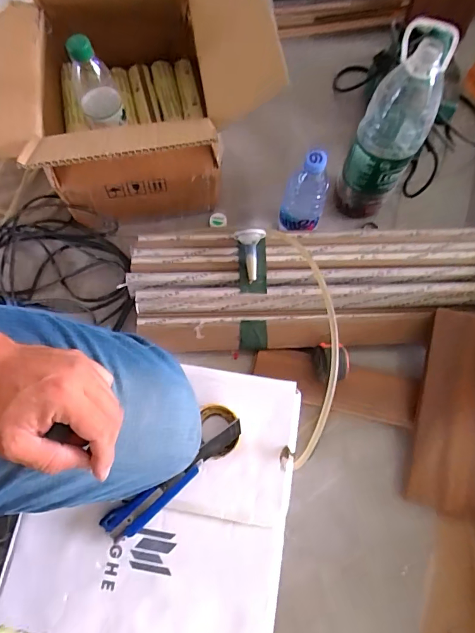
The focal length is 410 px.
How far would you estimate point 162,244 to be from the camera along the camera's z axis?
0.678m

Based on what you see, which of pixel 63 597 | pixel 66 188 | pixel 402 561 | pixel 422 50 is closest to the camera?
pixel 63 597

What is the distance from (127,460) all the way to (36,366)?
0.127 m

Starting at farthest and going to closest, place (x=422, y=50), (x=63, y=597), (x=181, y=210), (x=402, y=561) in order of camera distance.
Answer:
(x=181, y=210) → (x=402, y=561) → (x=422, y=50) → (x=63, y=597)

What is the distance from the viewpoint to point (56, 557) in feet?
1.568

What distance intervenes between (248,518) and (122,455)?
202mm

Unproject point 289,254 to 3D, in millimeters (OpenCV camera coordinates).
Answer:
(86, -103, 677)

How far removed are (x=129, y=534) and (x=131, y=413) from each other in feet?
0.611

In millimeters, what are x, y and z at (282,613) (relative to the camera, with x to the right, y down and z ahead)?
(65, 436, 601)

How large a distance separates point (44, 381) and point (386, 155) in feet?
1.891

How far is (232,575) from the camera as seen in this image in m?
0.480

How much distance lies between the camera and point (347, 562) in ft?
2.045

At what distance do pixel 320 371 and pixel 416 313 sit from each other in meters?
0.192

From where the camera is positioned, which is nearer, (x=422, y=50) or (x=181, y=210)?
(x=422, y=50)

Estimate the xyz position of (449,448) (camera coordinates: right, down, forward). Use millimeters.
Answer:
(332, 207, 642)

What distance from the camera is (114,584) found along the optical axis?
47.5 cm

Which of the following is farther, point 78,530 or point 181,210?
point 181,210

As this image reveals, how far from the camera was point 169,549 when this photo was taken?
486mm

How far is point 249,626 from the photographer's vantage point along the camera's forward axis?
46.3 cm

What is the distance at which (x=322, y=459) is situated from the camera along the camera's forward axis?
66.6 centimetres

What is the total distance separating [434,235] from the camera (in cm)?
69.3

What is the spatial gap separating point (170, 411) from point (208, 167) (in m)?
0.430

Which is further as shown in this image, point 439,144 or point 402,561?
point 439,144
